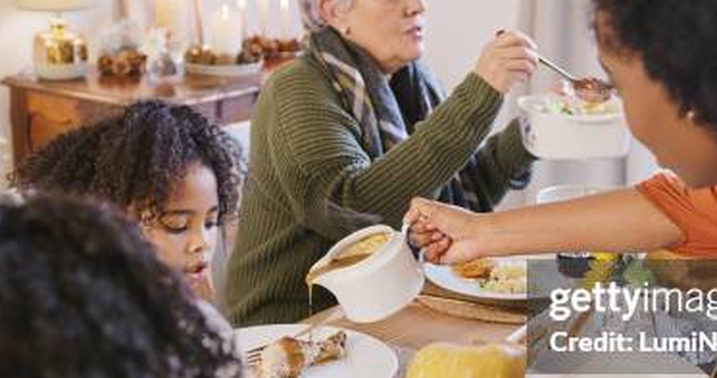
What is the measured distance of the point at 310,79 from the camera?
2.11 metres

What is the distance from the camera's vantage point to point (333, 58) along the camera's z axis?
2.16m

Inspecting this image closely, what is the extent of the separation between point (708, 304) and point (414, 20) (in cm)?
97

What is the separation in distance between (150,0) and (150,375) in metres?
3.02

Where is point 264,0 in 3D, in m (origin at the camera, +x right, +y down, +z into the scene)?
(-0.30, -0.60, 3.72)

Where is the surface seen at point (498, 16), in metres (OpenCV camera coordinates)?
(0.48, -0.59, 3.98)

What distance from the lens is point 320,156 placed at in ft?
6.55

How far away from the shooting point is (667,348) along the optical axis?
4.68ft

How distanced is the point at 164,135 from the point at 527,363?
2.16 ft

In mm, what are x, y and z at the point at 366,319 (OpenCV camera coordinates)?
(10, 164, 1452)

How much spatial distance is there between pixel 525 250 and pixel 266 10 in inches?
94.6

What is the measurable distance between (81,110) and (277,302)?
126 centimetres

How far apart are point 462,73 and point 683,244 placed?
2.63 meters

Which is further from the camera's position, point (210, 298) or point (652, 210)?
point (210, 298)

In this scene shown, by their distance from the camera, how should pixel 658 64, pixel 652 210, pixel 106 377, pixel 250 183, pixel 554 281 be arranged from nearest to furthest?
1. pixel 106 377
2. pixel 658 64
3. pixel 652 210
4. pixel 554 281
5. pixel 250 183

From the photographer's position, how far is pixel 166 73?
3378 millimetres

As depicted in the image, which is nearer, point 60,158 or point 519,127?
point 60,158

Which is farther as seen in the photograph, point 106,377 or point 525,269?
point 525,269

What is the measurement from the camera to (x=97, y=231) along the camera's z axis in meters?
0.75

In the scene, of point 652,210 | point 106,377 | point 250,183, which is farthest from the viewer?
point 250,183

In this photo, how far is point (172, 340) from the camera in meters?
0.80

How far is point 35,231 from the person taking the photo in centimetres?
74

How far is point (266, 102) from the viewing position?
2.12 m
